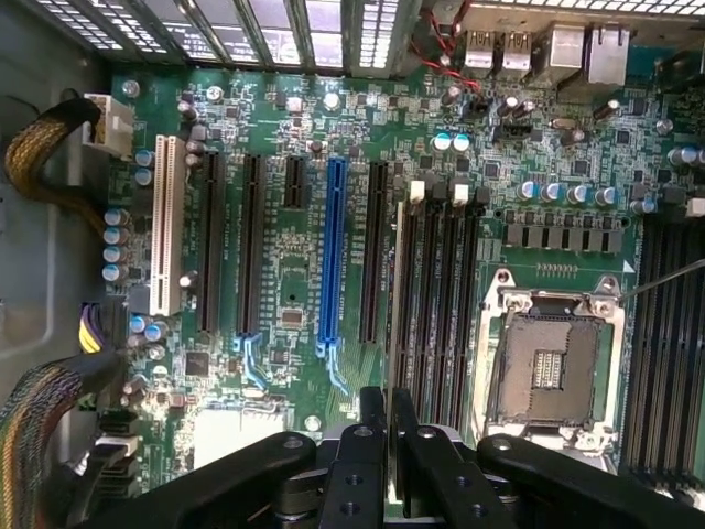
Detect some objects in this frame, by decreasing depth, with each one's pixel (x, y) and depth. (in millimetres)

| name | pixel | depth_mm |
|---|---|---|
| black memory slot | [423, 349] | 222 |
| green motherboard | [564, 211] | 221 |
| black memory slot | [445, 299] | 220 |
| black memory slot | [466, 290] | 220 |
| black memory slot | [405, 278] | 219 |
| blue expansion slot | [328, 339] | 212 |
| black expansion slot | [378, 171] | 210 |
| black memory slot | [252, 212] | 210 |
| black expansion slot | [213, 190] | 209 |
| black expansion slot | [295, 169] | 209 |
| white expansion slot | [170, 166] | 202 |
| black braided cable bundle | [43, 395] | 145 |

